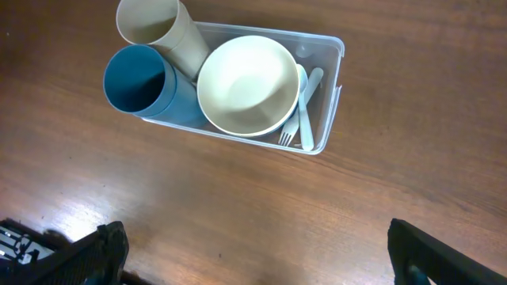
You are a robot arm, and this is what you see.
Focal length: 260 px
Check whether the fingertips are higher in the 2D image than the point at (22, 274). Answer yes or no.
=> Yes.
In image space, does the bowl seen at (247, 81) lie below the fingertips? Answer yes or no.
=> No.
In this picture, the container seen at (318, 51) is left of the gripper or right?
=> Right.
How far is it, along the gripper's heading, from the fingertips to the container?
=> 38.9 cm.
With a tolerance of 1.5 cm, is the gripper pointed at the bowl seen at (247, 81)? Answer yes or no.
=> No.
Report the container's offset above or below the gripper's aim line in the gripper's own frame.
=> Up 3.0 cm.
